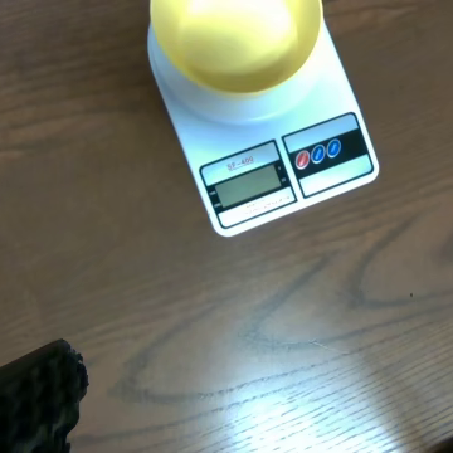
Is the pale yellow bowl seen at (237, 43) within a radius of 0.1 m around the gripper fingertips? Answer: No.
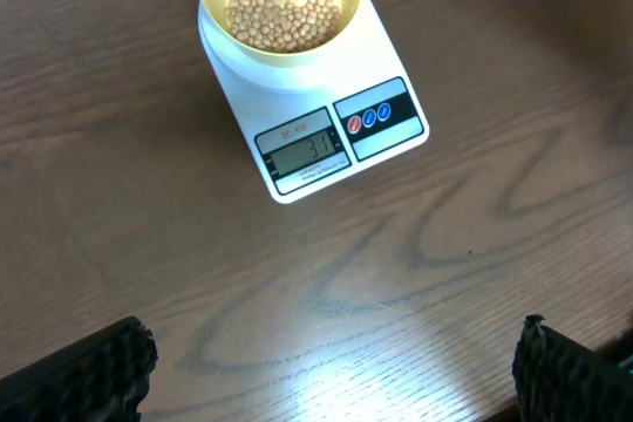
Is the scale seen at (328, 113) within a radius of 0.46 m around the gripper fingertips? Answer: Yes.
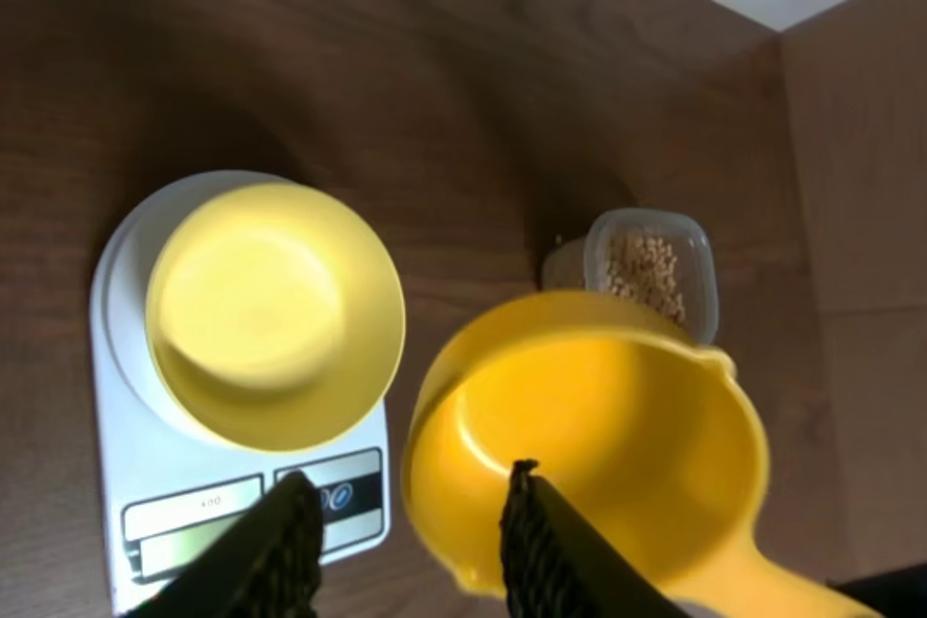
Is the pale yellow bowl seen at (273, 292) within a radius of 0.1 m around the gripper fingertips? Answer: No.
